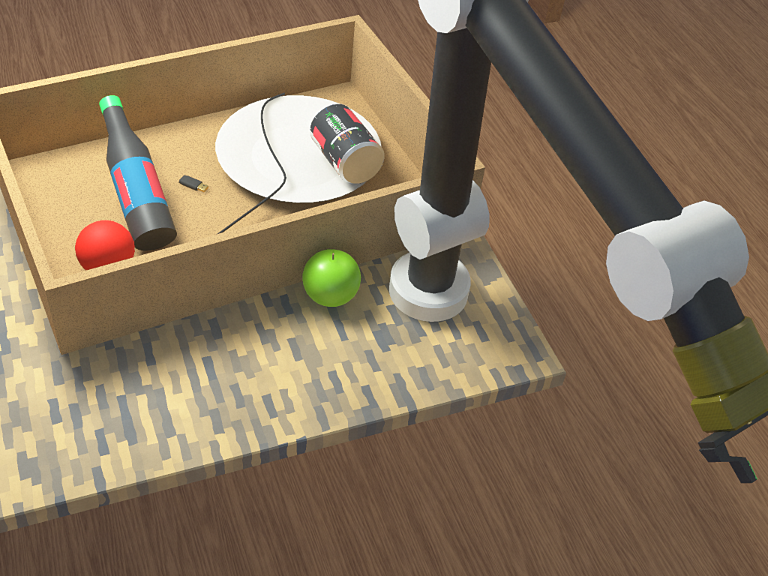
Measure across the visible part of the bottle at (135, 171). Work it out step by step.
True size ~ 5.7 cm
Edges: (113, 179), (153, 165)
Size in pixels = sqrt((153 - 113)**2 + (179 - 165)**2) = 42 px
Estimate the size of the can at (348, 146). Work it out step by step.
True size ~ 12.4 cm
Edges: (320, 111), (372, 176)
Size in pixels = sqrt((372 - 320)**2 + (176 - 111)**2) = 83 px
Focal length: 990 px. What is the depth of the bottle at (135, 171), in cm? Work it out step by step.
Depth = focal length * true size / size in pixels = 990 * 5.7 / 42 = 134.4 cm
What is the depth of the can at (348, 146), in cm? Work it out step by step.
Depth = focal length * true size / size in pixels = 990 * 12.4 / 83 = 147.9 cm
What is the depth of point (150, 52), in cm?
279.8
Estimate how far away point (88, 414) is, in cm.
118.2
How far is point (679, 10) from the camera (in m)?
3.19
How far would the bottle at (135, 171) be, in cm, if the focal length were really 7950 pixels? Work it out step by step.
Depth = focal length * true size / size in pixels = 7950 * 5.7 / 42 = 1078.9 cm
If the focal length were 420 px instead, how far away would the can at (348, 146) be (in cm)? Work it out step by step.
Depth = focal length * true size / size in pixels = 420 * 12.4 / 83 = 62.7 cm
